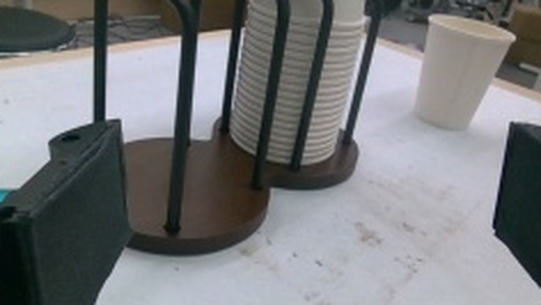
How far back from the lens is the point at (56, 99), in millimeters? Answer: 385 mm
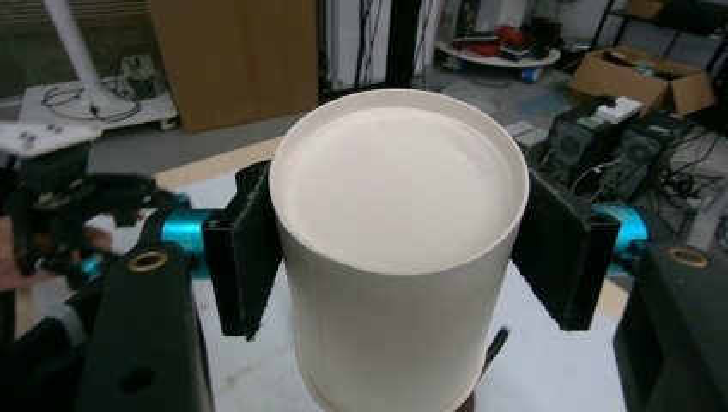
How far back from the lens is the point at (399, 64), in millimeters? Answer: 1459 mm
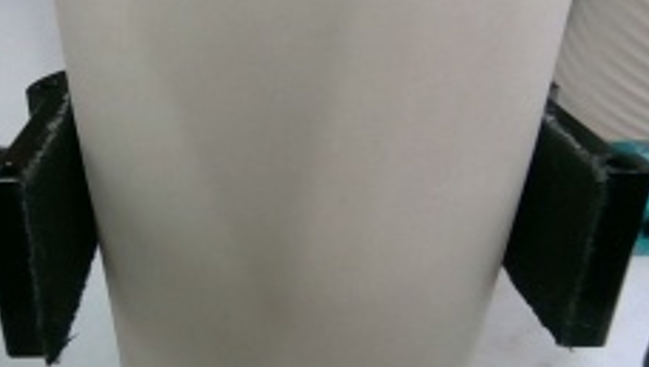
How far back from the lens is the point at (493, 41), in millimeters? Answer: 63 mm
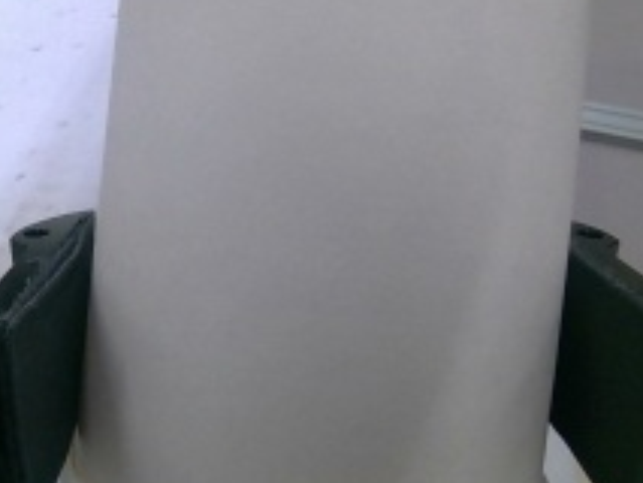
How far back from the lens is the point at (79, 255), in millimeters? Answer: 86 mm
